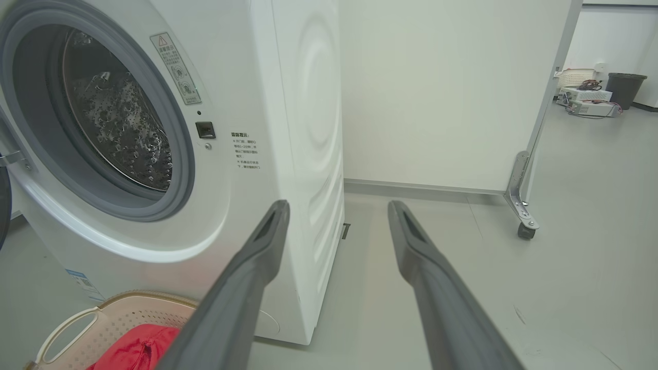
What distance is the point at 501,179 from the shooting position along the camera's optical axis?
887mm

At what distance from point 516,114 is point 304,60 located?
2.481 ft

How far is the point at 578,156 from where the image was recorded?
134.9 centimetres

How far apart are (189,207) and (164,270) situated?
0.163 m

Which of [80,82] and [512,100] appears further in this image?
[512,100]

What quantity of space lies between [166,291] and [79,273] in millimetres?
256

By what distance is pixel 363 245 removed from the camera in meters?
0.830

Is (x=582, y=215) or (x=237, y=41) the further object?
(x=582, y=215)

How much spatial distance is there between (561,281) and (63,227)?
3.923ft

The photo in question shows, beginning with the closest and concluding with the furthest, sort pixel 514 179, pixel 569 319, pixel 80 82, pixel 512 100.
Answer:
pixel 80 82 < pixel 569 319 < pixel 512 100 < pixel 514 179

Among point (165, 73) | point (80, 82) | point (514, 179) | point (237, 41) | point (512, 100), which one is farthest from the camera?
point (514, 179)

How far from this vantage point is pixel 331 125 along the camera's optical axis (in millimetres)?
608

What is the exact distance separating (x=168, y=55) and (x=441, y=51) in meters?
0.744

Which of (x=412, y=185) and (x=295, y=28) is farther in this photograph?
(x=412, y=185)

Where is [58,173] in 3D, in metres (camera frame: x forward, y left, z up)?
(0.433, 0.484, 0.050)

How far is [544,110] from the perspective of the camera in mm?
752

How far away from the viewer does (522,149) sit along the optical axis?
824 millimetres

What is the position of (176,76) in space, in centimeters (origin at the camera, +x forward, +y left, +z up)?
(29.9, 18.2, 15.1)

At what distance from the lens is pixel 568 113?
85.90 inches

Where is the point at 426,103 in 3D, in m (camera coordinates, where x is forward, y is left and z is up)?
(0.815, -0.326, 0.324)

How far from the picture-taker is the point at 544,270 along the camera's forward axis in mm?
690

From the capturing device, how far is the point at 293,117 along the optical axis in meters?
0.353

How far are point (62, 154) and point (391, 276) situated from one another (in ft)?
2.555
